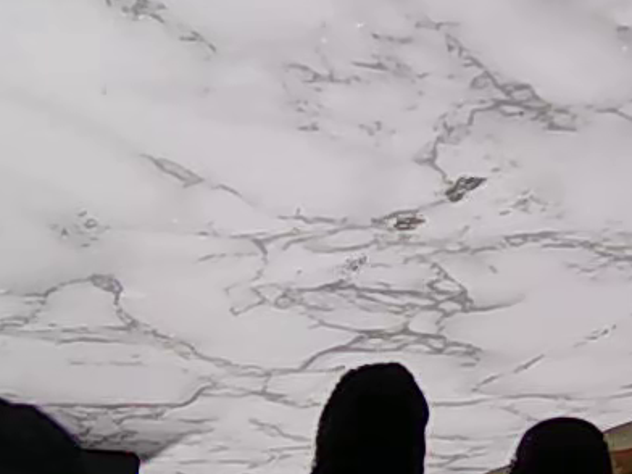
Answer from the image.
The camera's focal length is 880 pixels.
what is distance of the surface at (478, 471) to the camera
(A) 57.2 centimeters
(B) 83.8 centimeters
(C) 26.7 centimeters
(D) 39.1 centimeters
(A)
Can you tell how far the surface at (524, 337) is from the camera?
(A) 37.4 centimeters
(B) 25.7 centimeters
(C) 54.3 centimeters
(D) 78.9 centimeters
(A)
From this vantage point, how far off is the surface at (484, 365)?
(A) 8.6 centimeters
(B) 39.9 centimeters
(C) 14.3 centimeters
(D) 23.9 centimeters
(B)
depth from camera for the surface at (366, 44)
(A) 20.9 centimeters
(B) 29.3 centimeters
(C) 14.9 centimeters
(D) 10.6 centimeters
(A)
Is the surface at (123, 142) farther from the camera than the surface at (174, 473)?
(A) Yes
(B) No
(B)
How far from the camera would you say the surface at (223, 366) is?
(A) 37.6 centimeters
(B) 26.8 centimeters
(A)
